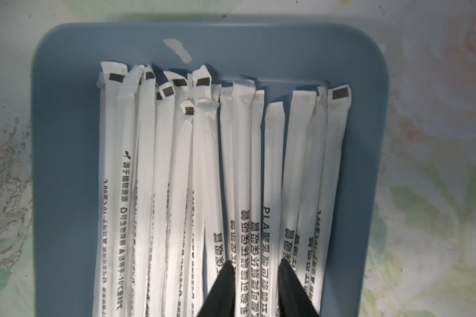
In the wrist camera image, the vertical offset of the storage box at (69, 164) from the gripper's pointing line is 3.3 cm up.
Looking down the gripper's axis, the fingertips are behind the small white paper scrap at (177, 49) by 5.9 cm.
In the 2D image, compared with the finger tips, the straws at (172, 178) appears higher.
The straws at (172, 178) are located 7.4 cm from the end effector's fingertips.
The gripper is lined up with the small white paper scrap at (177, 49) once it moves 4.3 cm left and 9.5 cm up.
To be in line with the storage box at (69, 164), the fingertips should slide 12.2 cm left.
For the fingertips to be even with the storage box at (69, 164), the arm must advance 4.4 cm.
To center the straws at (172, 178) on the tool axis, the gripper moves 5.4 cm left and 2.2 cm up.
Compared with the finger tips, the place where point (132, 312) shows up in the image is lower.
